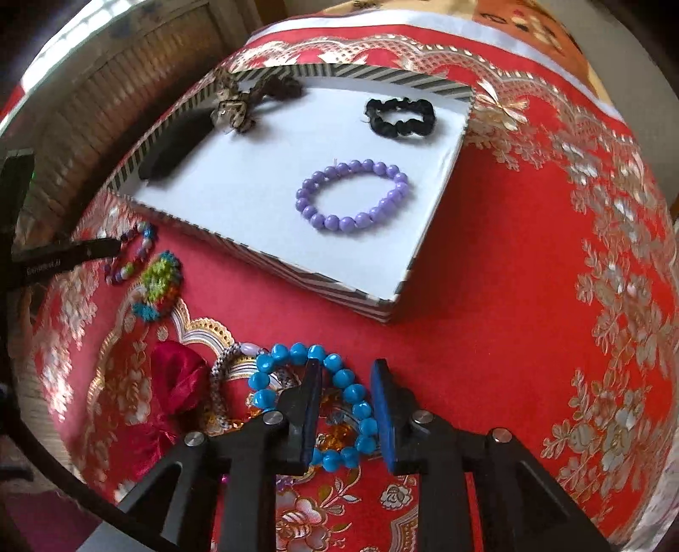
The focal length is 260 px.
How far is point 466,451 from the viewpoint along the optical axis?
0.212ft

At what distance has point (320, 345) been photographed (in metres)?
0.13

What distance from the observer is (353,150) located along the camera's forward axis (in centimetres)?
18.0

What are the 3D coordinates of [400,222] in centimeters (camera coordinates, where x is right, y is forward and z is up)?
(3.6, 15.2, 4.8)

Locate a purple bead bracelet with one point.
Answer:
(354, 195)

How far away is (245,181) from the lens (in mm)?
185

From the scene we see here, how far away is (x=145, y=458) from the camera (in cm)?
10.9

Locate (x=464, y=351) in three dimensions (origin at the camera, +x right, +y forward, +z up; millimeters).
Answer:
(65, 126, -27)

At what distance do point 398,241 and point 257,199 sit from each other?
0.11 m

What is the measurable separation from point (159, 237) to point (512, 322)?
0.27 m

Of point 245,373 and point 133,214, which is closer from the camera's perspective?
point 245,373

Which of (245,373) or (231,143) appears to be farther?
(231,143)

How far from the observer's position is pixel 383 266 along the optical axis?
14.4 centimetres

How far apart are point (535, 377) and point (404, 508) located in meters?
0.10

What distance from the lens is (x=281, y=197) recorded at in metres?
0.17

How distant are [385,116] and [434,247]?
143 millimetres

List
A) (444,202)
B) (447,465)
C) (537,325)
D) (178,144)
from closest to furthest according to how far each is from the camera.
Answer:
(447,465), (537,325), (444,202), (178,144)

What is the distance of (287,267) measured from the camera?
0.12 m
